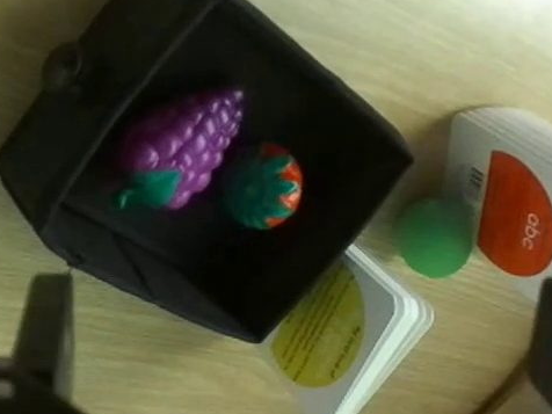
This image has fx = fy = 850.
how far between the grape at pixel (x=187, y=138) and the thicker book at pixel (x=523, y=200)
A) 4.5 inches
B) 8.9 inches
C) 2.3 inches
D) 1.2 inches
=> B) 8.9 inches
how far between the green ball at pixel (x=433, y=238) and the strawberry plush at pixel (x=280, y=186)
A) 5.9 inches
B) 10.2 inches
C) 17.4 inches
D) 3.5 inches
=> A) 5.9 inches
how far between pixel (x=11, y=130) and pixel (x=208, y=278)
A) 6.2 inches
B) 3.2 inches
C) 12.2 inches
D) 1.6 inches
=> A) 6.2 inches
